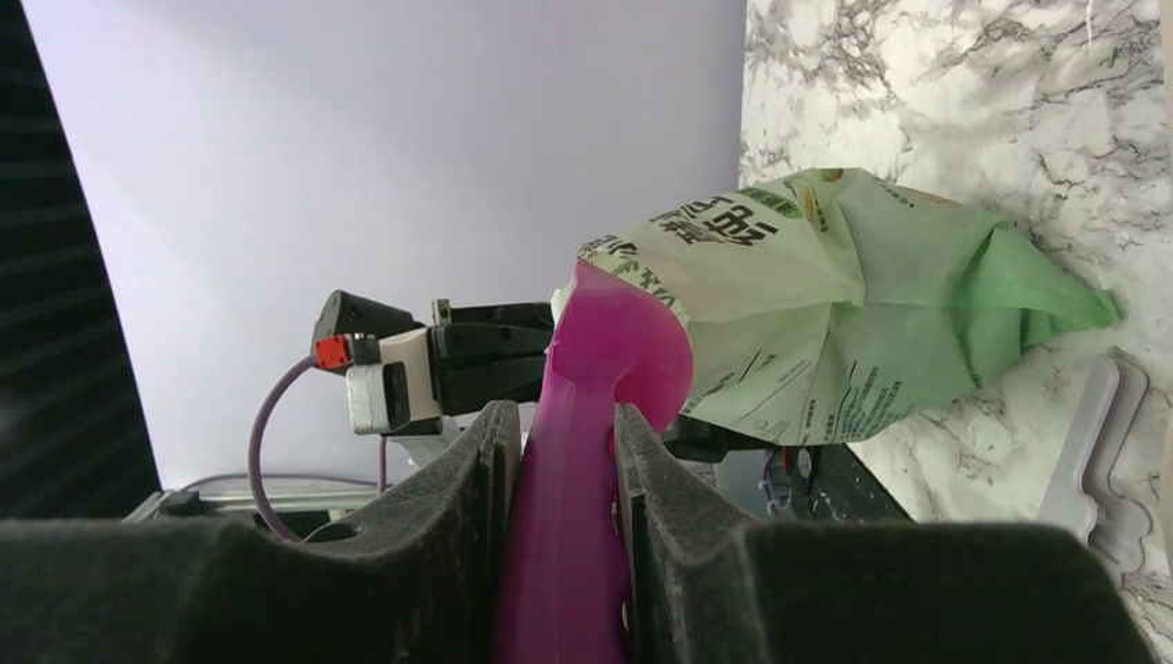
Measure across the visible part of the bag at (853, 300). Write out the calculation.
Real span: about 14.3 cm
Edge pixels: (803, 172), (900, 418)
Span in the image = sqrt((900 - 803)^2 + (418 - 172)^2) = 264 px
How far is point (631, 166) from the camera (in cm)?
84.4
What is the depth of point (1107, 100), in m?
0.25
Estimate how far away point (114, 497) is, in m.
3.34
